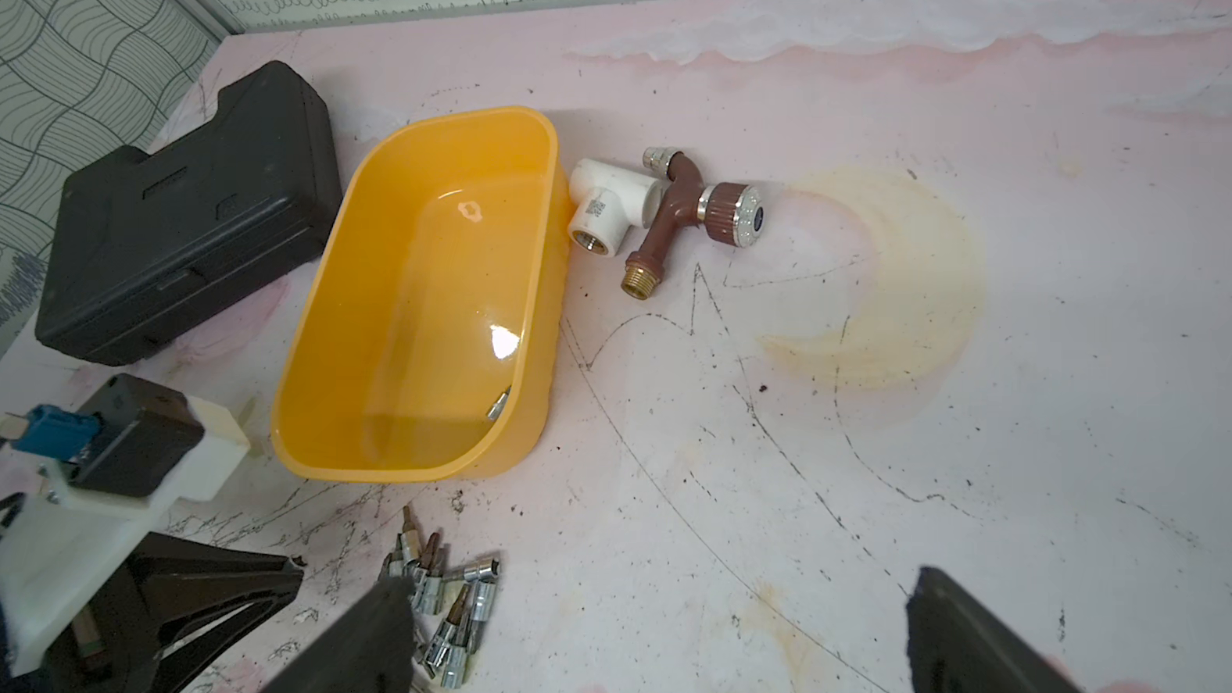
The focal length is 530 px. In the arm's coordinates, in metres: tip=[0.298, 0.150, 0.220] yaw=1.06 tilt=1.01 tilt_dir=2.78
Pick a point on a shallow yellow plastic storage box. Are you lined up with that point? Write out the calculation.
Shallow yellow plastic storage box: at (435, 302)
Going straight down, the gripper lands at: (744, 620)
Gap right in the image ≈ -0.218 m
Gap up in the image ≈ 0.194 m
Image right, in the arm's axes = (cos(yaw), sin(yaw)) = (cos(1.06), sin(1.06)) = (0.489, 0.872)
Image up, in the arm's axes = (-sin(yaw), cos(yaw)) = (-0.872, 0.489)
Move = gap right × image right + gap up × image up = -0.218 × (0.489, 0.872) + 0.194 × (-0.872, 0.489) = (-0.276, -0.095) m
Goal = tip + move = (0.298, 0.150) + (-0.276, -0.095) = (0.022, 0.055) m
Length of the move = √((-0.276)² + (-0.095)²) = 0.292 m
Lined up (within 0.02 m)? 0.292 ≥ 0.02, so no
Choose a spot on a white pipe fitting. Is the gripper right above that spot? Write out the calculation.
White pipe fitting: at (617, 195)
Going straight down, the gripper lands at: (744, 620)
Gap right in the image ≈ -0.066 m
Gap up in the image ≈ 0.237 m
Image right, in the arm's axes = (cos(yaw), sin(yaw)) = (cos(1.06), sin(1.06)) = (0.489, 0.872)
Image up, in the arm's axes = (-sin(yaw), cos(yaw)) = (-0.872, 0.489)
Move = gap right × image right + gap up × image up = -0.066 × (0.489, 0.872) + 0.237 × (-0.872, 0.489) = (-0.239, 0.058) m
Goal = tip + move = (0.298, 0.150) + (-0.239, 0.058) = (0.059, 0.208) m
Length of the move = √((-0.239)² + 0.058²) = 0.246 m
Lined up (within 0.02 m)? 0.246 ≥ 0.02, so no
